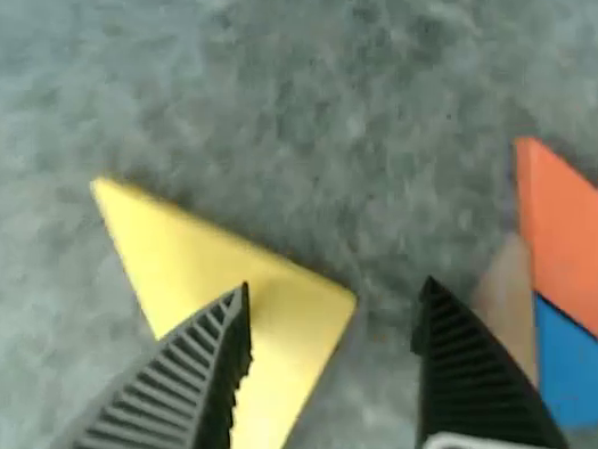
The point at (318, 73) is further than the point at (78, 438) by how much? Use meters.
0.042

So how far away from us is the yellow triangle near (214, 276) in this picture? Use meters.
0.127

what depth is the point at (535, 0) at
Use meters.
0.117

From this vantage point, how far off is the point at (579, 275)? Use meters.
0.121

Give the depth of the point at (147, 202) relative to the camera. Use meters.
0.126

